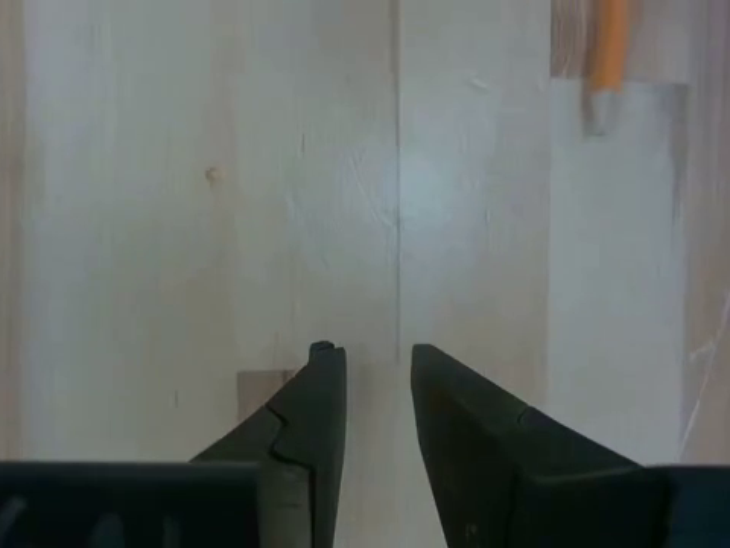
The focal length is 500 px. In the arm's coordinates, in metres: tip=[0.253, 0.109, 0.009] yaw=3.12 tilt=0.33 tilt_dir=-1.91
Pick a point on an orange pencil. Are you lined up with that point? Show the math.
Orange pencil: at (610, 55)
Spot straight below the gripper: (363, 341)
Gap right in the picture: about 0.071 m
Gap up in the picture: about 0.081 m
Picture right, in the arm's axes = (cos(yaw), sin(yaw)) = (cos(3.12), sin(3.12)) = (-1.000, 0.022)
Picture up, in the arm's axes = (-sin(yaw), cos(yaw)) = (-0.022, -1.000)
Move = gap right * picture right + gap up * picture up = 0.071 * (-1.000, 0.022) + 0.081 * (-0.022, -1.000) = (-0.073, -0.079) m
Goal = tip + move = (0.253, 0.109) + (-0.073, -0.079) = (0.180, 0.030) m
Length of the move = sqrt((-0.073)^2 + (-0.079)^2) = 0.108 m
Lined up (within 0.02 m)? 0.108 >= 0.02, so no
